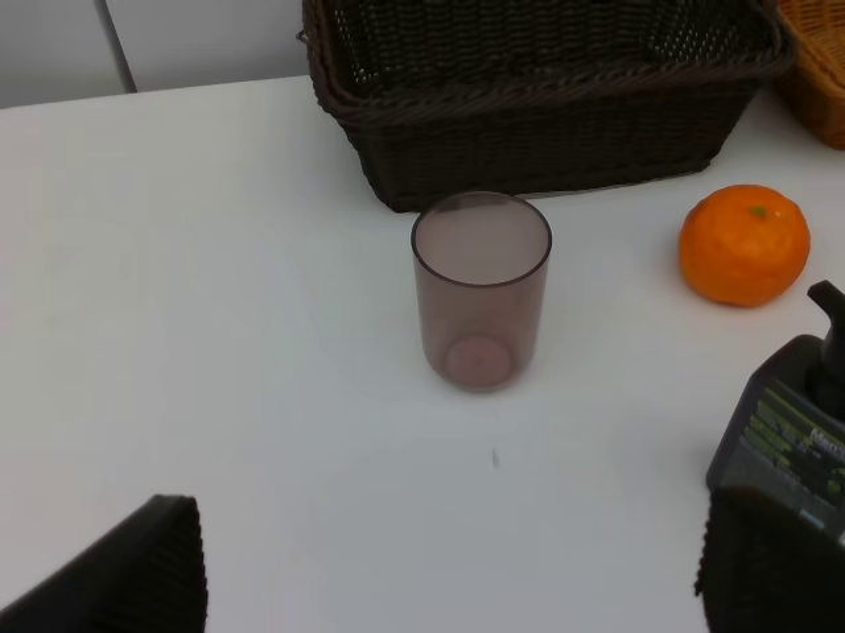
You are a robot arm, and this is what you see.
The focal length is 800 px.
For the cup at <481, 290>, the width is 6 cm.
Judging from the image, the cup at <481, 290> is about 11 cm long.
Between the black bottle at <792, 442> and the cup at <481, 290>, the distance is 15 cm.
